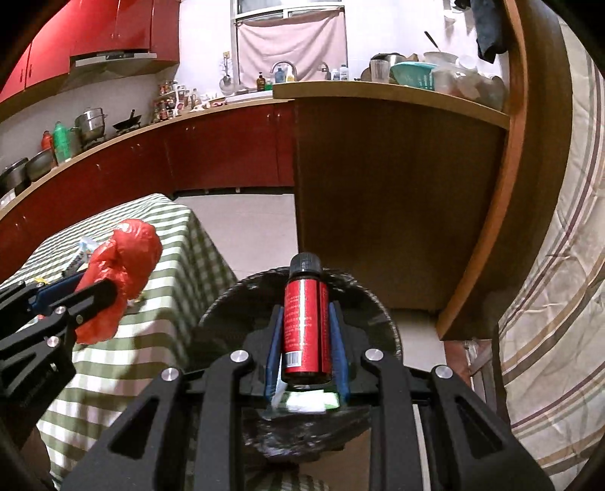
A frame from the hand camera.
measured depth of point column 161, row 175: 65.7 inches
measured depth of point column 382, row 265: 27.2 inches
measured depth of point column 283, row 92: 16.5 inches
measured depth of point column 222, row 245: 52.5 inches
